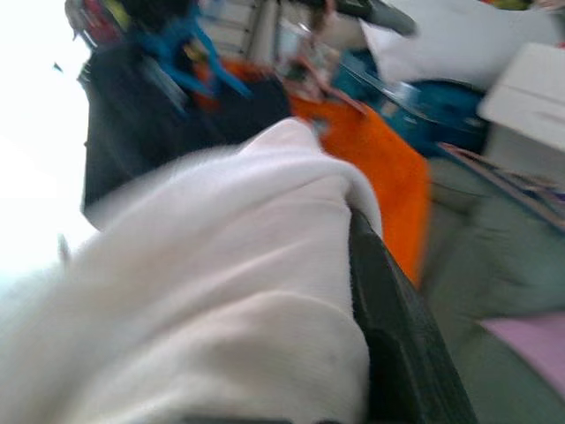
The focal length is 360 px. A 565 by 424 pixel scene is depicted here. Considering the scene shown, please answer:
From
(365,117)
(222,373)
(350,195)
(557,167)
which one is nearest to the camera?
(222,373)

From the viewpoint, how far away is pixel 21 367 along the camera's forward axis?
81 mm

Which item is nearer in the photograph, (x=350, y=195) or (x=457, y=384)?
(x=457, y=384)

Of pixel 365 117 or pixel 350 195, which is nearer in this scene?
pixel 350 195

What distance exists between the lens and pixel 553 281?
0.806 m

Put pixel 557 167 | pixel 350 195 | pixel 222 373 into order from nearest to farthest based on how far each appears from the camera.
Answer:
pixel 222 373 → pixel 350 195 → pixel 557 167

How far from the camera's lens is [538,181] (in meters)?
0.853

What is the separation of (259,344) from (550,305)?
3.246 feet

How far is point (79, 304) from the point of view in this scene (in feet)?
0.262

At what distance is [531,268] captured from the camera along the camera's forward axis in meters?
0.812

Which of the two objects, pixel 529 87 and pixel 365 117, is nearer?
pixel 365 117

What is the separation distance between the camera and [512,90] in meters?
0.883

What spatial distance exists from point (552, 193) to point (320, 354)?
98.6 cm

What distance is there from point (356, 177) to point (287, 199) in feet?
0.085

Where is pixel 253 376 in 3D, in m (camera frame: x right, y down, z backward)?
(-0.005, 0.029, -0.062)

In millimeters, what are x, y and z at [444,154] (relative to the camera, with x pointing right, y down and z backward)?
(438, -144, -955)

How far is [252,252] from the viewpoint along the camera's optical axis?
6.3 cm

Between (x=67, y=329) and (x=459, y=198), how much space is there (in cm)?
95.2

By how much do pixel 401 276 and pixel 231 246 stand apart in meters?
0.032

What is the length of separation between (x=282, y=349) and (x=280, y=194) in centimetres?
2.9

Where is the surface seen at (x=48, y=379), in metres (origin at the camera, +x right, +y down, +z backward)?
(-0.049, 0.036, -0.076)

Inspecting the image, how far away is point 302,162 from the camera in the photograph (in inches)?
3.05

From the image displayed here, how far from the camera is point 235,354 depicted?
63 millimetres
